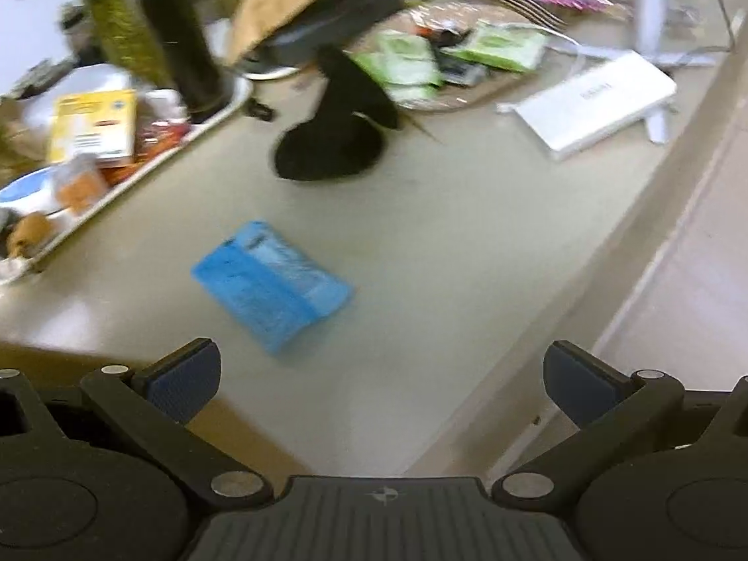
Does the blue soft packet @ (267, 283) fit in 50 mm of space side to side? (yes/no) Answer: No
